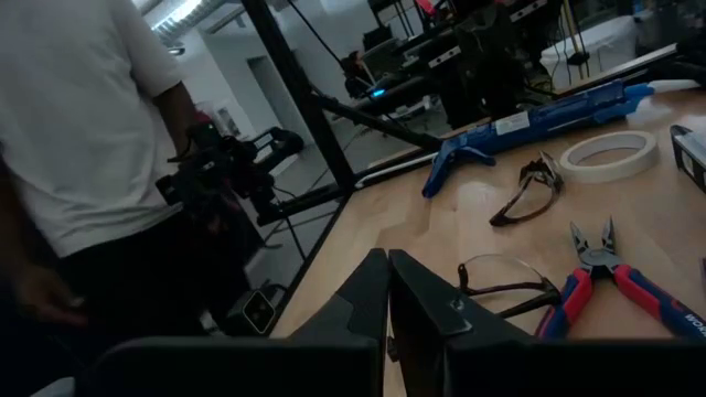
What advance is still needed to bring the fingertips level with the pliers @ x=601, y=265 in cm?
15.7 centimetres.
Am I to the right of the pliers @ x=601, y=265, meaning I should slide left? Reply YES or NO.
NO.
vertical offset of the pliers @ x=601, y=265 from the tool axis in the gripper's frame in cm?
9.5 centimetres down.
